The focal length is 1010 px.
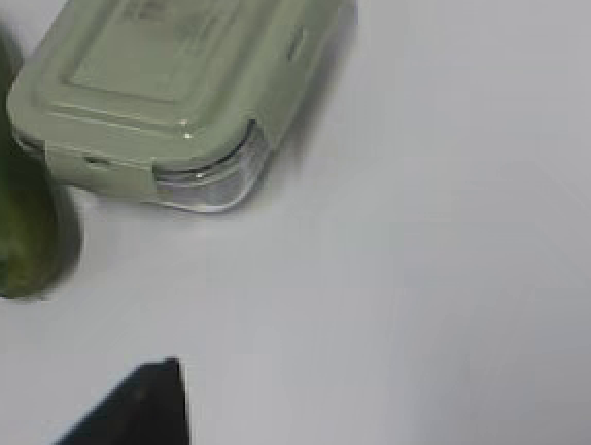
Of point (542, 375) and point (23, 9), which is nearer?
point (542, 375)

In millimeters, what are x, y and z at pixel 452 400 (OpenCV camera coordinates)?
(58, 66, 371)

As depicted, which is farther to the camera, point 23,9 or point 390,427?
point 23,9

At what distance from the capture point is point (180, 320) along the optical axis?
408 mm

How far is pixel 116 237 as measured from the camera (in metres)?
0.436

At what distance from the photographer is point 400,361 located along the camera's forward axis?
15.08 inches

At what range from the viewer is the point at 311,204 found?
43.2 centimetres

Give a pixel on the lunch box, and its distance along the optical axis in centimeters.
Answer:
[178,40], 42.1 centimeters

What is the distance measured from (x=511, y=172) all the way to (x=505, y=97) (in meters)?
0.043

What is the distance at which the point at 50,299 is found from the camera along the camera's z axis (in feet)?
1.387

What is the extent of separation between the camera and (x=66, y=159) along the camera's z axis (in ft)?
1.341

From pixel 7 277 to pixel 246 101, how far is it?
11.4 cm

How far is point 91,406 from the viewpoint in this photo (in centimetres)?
39.2

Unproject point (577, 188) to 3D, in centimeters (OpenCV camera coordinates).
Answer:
(11.9, -1.4, 41.6)

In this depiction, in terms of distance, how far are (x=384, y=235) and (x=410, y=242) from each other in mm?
12

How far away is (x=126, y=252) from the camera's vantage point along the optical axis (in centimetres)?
43.1

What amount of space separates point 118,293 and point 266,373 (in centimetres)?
7.3
